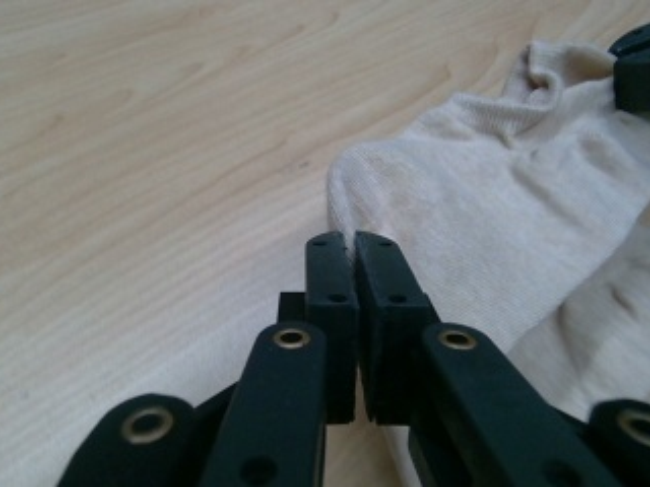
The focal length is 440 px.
Who is nearer to the camera, the surface at 535,345 or the sock at pixel 506,203? sock at pixel 506,203
In this image, which is closer: the surface at 220,171 or the surface at 120,427? surface at 120,427
Give me the range from the camera to the surface at 352,254. (Unit: inches) 4.7
What depth would a depth sensor at the camera report for the surface at 27,183, in inches? 8.5
What's the distance to the surface at 583,364 from the camera position, in inches? 6.8
Give me the depth of the surface at 581,356. (Unit: inches) 6.8
How long would a straight line from the surface at 583,364 to the sock at pixel 506,203 be, in inches? 3.0
Any idea how far the surface at 535,345 is from the surface at 220,171, in inches? 6.6
